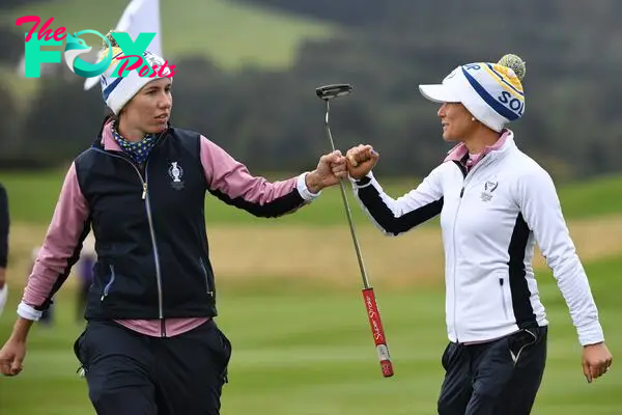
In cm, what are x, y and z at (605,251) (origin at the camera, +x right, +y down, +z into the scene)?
(679, 101, 7631)

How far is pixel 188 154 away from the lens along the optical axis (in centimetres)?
1396

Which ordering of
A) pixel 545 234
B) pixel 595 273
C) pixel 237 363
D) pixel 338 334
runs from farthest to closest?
pixel 595 273 → pixel 338 334 → pixel 237 363 → pixel 545 234

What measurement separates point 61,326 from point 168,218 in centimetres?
3604

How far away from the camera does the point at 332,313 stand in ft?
181

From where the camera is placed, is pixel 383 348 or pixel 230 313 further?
pixel 230 313

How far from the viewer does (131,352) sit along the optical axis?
535 inches

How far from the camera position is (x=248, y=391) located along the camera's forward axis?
2887cm

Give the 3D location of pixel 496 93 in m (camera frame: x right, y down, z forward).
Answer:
(0.80, -0.49, 14.27)

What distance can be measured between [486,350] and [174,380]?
1.31 metres

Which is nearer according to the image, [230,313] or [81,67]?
[81,67]

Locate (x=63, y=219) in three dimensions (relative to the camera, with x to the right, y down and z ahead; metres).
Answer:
(-1.04, 0.05, 14.02)

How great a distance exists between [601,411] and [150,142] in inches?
463

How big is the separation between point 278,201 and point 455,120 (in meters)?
0.85

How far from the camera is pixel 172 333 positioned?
13695 mm

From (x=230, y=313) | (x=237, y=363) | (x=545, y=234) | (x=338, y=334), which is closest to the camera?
(x=545, y=234)

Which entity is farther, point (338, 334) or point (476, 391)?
point (338, 334)

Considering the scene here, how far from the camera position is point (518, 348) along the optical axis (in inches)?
543

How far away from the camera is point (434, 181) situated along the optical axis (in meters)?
14.6

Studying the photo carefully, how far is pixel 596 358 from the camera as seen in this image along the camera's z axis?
13.5m

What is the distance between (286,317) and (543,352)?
39.0 m

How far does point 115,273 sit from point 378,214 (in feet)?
5.40

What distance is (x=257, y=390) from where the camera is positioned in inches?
1139
